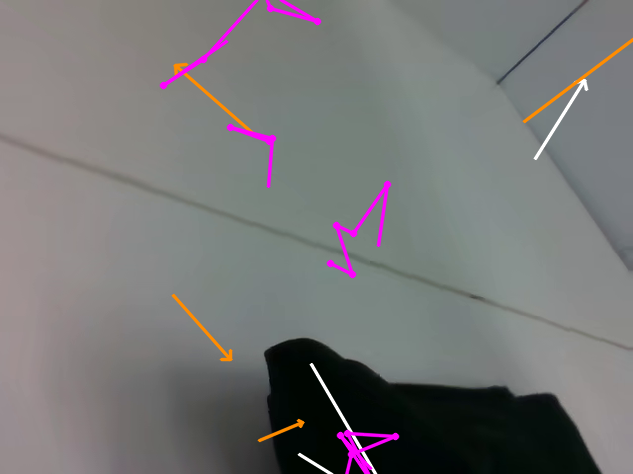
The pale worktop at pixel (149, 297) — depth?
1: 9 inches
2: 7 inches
1: 9 inches
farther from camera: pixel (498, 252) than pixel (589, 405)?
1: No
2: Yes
2: Yes
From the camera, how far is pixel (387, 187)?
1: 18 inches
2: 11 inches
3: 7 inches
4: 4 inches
1: 18 inches
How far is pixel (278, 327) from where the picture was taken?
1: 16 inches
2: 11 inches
2: 11 inches
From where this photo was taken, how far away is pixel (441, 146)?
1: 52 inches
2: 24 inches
2: 24 inches
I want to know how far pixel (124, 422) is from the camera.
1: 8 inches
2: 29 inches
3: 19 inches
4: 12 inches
1: 8 inches
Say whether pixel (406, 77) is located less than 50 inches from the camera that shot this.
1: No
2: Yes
2: Yes
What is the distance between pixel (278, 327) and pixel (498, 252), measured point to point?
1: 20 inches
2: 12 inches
2: 12 inches
